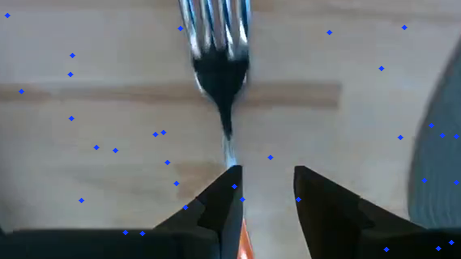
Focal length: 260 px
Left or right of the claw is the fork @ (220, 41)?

left

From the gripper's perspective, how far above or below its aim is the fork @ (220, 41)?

5 centimetres up

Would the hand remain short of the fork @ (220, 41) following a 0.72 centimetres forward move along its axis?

yes

